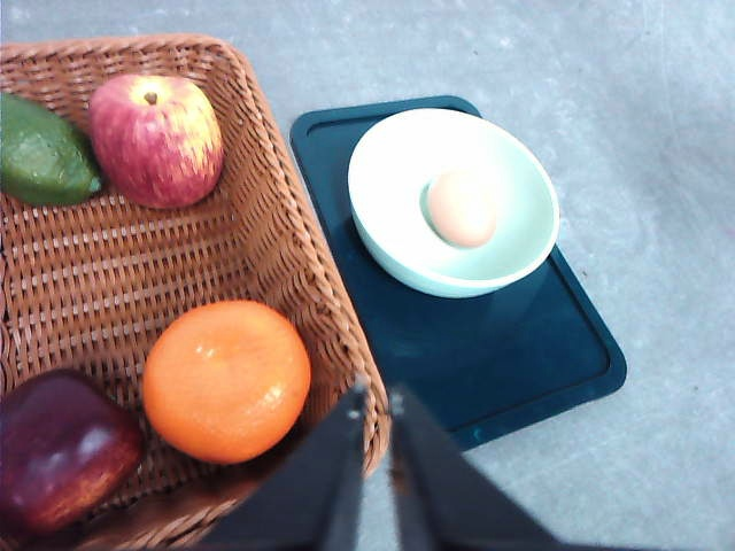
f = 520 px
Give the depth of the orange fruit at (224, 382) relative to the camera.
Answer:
Close to 229 millimeters.
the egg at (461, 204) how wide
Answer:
My estimate is 49 millimeters.
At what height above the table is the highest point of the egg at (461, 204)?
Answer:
Its top is 30 millimeters up.
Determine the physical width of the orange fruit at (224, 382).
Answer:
Around 74 millimeters, I'd say.
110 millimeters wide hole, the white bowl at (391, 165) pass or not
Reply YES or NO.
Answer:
NO
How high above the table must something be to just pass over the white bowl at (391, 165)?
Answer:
It reaches 57 millimeters.
